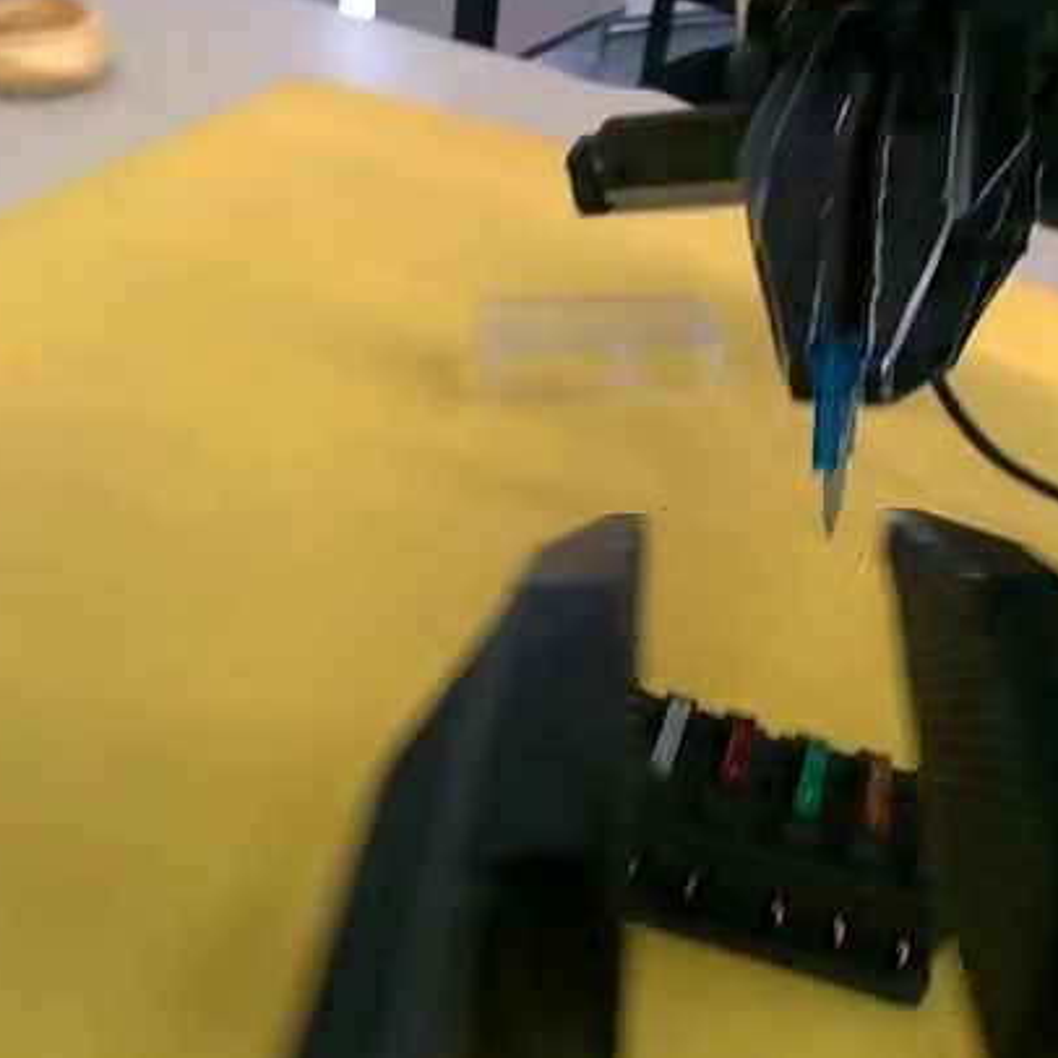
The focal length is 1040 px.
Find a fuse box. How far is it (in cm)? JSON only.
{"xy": [788, 850], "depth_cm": 22.9}
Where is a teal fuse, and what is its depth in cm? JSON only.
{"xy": [835, 402], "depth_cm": 10.4}
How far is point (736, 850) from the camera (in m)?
0.23
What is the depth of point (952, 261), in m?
0.12
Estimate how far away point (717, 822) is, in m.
0.23
